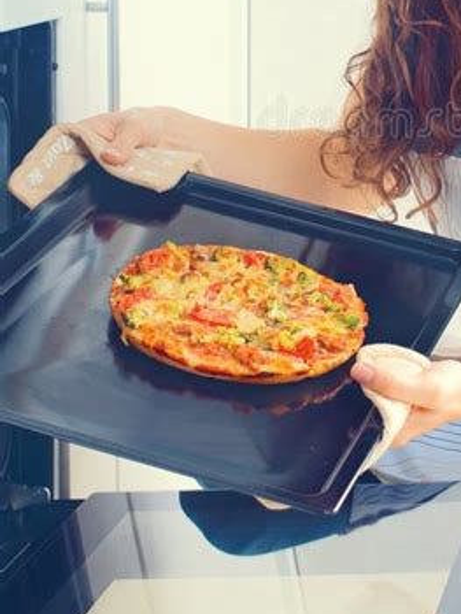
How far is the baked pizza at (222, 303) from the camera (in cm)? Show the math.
Opposite edges: (108, 295), (366, 332)
True span ≈ 21.5 cm
Span in the image = √((366 − 108)² + (332 − 295)²) = 261 px
Focal length ≈ 1490 px
Depth = focal length × true span ÷ span in the image = 1490 × 21.5 ÷ 261 = 122.7 cm
